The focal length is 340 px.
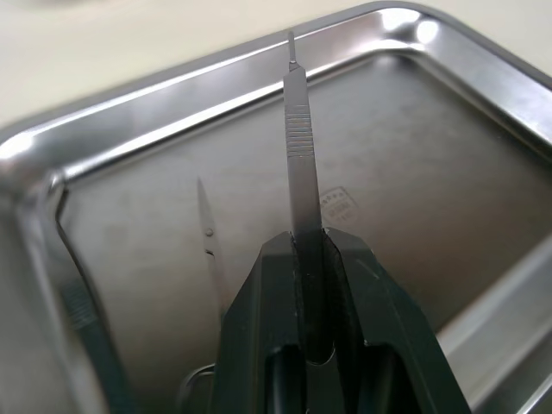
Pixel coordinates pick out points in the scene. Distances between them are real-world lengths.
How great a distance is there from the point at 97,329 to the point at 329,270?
0.097 metres

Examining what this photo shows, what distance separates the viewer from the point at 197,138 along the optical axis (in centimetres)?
18.2

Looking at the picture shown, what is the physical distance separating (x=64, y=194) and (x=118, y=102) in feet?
0.168

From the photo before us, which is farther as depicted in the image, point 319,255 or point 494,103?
point 494,103

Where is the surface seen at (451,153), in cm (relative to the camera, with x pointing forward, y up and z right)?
(18.9, 2.8, 9.7)

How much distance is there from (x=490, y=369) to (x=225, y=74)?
7.21 inches

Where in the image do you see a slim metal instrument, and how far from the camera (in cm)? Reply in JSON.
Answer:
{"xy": [297, 139], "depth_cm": 10.6}

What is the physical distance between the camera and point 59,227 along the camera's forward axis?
14.5cm

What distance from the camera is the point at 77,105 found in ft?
0.534

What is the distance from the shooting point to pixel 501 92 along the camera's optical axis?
0.676 feet

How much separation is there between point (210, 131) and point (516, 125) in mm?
178

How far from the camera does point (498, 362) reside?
0.126m

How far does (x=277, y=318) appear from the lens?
6.2 cm

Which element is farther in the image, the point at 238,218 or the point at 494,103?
the point at 494,103

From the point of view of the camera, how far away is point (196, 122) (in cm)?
18.9

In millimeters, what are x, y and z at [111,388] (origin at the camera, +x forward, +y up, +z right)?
(115, -62, -56)

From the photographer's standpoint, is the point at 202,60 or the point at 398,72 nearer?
the point at 202,60

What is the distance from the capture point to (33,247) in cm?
13.3
